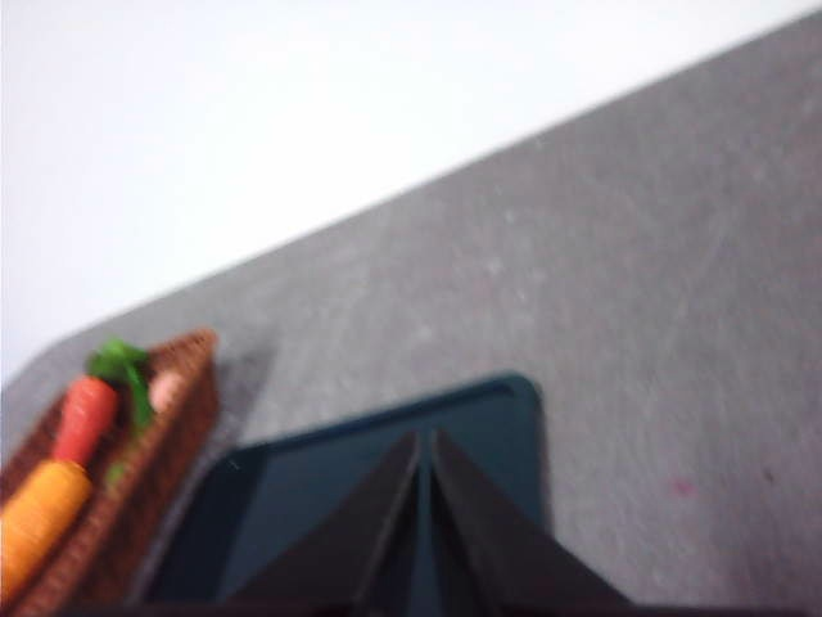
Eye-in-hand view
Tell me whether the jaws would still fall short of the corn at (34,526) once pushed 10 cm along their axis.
Yes.

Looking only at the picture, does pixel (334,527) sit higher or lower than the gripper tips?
In the picture, pixel (334,527) appears lower than the gripper tips.

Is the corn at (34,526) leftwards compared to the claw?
Yes.

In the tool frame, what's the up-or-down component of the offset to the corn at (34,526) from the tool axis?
It's 23.5 cm down.

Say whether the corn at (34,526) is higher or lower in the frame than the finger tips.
The corn at (34,526) is lower in the frame.

